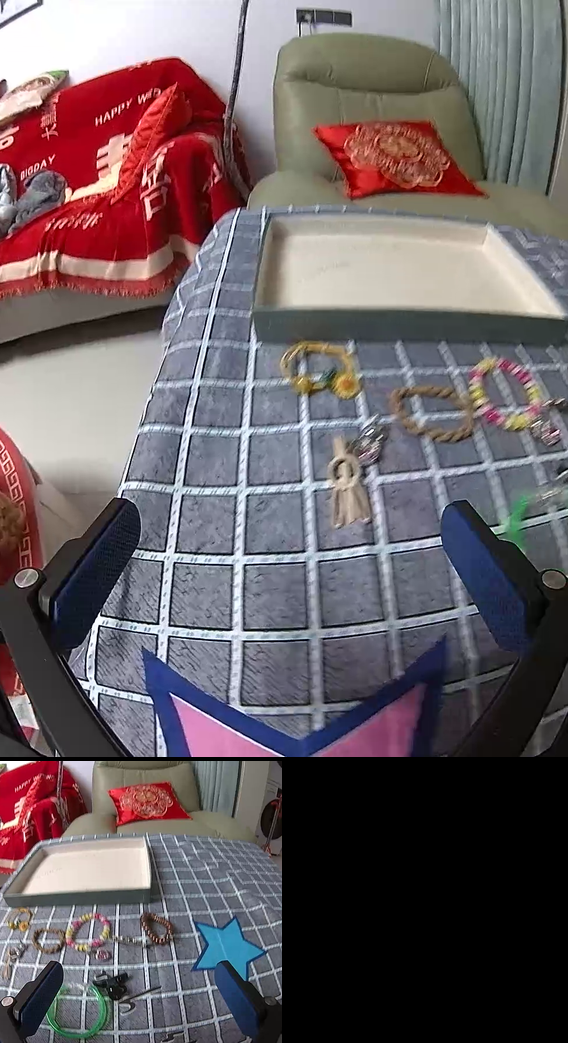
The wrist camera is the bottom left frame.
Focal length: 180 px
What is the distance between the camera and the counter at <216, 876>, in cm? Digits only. 36.9
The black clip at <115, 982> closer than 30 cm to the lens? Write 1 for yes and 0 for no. 1
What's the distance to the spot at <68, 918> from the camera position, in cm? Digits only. 28.3
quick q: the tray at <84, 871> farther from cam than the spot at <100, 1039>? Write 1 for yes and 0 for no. 1
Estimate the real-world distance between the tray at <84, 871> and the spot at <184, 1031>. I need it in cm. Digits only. 34.7
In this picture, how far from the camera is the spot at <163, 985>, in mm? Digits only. 203
